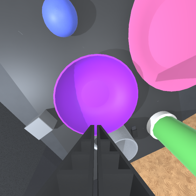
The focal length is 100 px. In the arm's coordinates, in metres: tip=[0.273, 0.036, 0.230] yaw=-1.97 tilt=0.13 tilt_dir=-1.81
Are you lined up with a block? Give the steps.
Block: at (41, 125)
Where the gripper would land: (88, 92)
Offset right in the image ≈ -0.102 m
Offset up in the image ≈ -0.059 m
Image right, in the arm's axes = (cos(yaw), sin(yaw)) = (cos(-1.97), sin(-1.97)) = (-0.389, -0.921)
Image up, in the arm's axes = (-sin(yaw), cos(yaw)) = (0.921, -0.389)
Move = offset right × image right + offset up × image up = -0.102 × (-0.389, -0.921) + (-0.059) × (0.921, -0.389) = (-0.015, 0.117) m
New position = tip + move = (0.273, 0.036) + (-0.015, 0.117) = (0.258, 0.153) m
Distance to move = √((-0.015)² + 0.117²) = 0.118 m
Lined up (within 0.02 m)? 0.118 ≥ 0.02, so no
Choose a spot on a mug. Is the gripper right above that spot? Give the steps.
Mug: at (124, 144)
Where the gripper would land: (88, 92)
Offset right in the image ≈ 0.093 m
Offset up in the image ≈ -0.140 m
Image right, in the arm's axes = (cos(yaw), sin(yaw)) = (cos(-1.97), sin(-1.97)) = (-0.389, -0.921)
Image up, in the arm's axes = (-sin(yaw), cos(yaw)) = (0.921, -0.389)
Move = offset right × image right + offset up × image up = 0.093 × (-0.389, -0.921) + (-0.140) × (0.921, -0.389) = (-0.165, -0.031) m
New position = tip + move = (0.273, 0.036) + (-0.165, -0.031) = (0.108, 0.005) m
Distance to move = √((-0.165)² + (-0.031)²) = 0.168 m
Lined up (within 0.02 m)? 0.168 ≥ 0.02, so no
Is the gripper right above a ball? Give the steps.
Ball: at (60, 17)
Where the gripper would land: (88, 92)
Offset right in the image ≈ -0.042 m
Offset up in the image ≈ 0.131 m
Image right, in the arm's axes = (cos(yaw), sin(yaw)) = (cos(-1.97), sin(-1.97)) = (-0.389, -0.921)
Image up, in the arm's axes = (-sin(yaw), cos(yaw)) = (0.921, -0.389)
Move = offset right × image right + offset up × image up = -0.042 × (-0.389, -0.921) + 0.131 × (0.921, -0.389) = (0.137, -0.012) m
New position = tip + move = (0.273, 0.036) + (0.137, -0.012) = (0.410, 0.024) m
Distance to move = √(0.137² + (-0.012)²) = 0.138 m
Lined up (within 0.02 m)? 0.138 ≥ 0.02, so no
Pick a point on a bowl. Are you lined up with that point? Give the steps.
Bowl: at (95, 94)
Where the gripper would land: (88, 92)
Offset right in the image ≈ 0.018 m
Offset up in the image ≈ -0.004 m
Image right, in the arm's axes = (cos(yaw), sin(yaw)) = (cos(-1.97), sin(-1.97)) = (-0.389, -0.921)
Image up, in the arm's axes = (-sin(yaw), cos(yaw)) = (0.921, -0.389)
Move = offset right × image right + offset up × image up = 0.018 × (-0.389, -0.921) + (-0.004) × (0.921, -0.389) = (-0.011, -0.015) m
New position = tip + move = (0.273, 0.036) + (-0.011, -0.015) = (0.262, 0.021) m
Distance to move = √((-0.011)² + (-0.015)²) = 0.019 m
Lined up (within 0.02 m)? 0.019 < 0.02, so yes
